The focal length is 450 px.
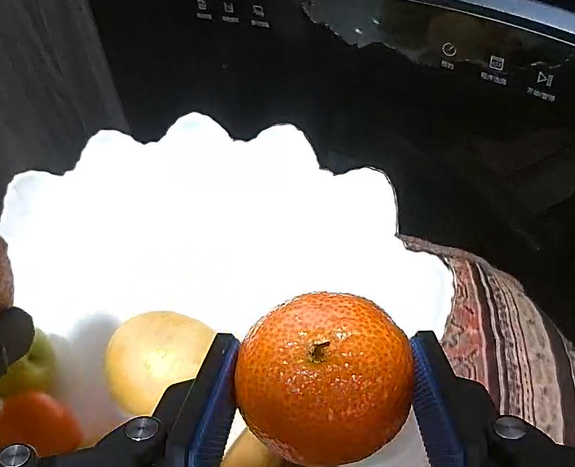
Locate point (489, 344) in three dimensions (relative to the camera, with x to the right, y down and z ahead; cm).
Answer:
(10.9, 6.2, 22.2)

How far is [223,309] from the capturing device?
242 mm

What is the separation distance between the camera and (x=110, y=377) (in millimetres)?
188

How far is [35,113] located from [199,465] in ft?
1.585

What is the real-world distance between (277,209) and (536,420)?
0.180 m

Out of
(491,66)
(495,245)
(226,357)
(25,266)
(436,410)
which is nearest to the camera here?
(436,410)

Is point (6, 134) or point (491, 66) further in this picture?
point (6, 134)

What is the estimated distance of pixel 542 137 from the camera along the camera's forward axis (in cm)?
22.1

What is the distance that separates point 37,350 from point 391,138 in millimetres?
258

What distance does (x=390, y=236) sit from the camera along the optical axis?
0.205 m

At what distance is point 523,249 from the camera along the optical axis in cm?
28.8

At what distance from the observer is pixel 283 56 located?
0.300 m

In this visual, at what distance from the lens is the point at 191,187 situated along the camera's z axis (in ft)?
0.862

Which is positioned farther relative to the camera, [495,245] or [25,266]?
[495,245]

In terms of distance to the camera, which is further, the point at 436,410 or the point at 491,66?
the point at 491,66

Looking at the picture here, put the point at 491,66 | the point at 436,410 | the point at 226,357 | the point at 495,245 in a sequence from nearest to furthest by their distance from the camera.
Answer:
the point at 436,410 → the point at 226,357 → the point at 491,66 → the point at 495,245

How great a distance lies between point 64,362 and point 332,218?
0.572 feet

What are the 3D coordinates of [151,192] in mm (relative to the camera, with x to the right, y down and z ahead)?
(-84, -25, 266)

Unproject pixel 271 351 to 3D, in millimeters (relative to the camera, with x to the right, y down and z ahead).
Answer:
(-4, 28, 103)

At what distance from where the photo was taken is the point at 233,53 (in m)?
0.325

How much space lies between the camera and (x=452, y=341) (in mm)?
226

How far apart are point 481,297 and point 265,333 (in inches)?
7.03

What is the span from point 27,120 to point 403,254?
0.435 metres
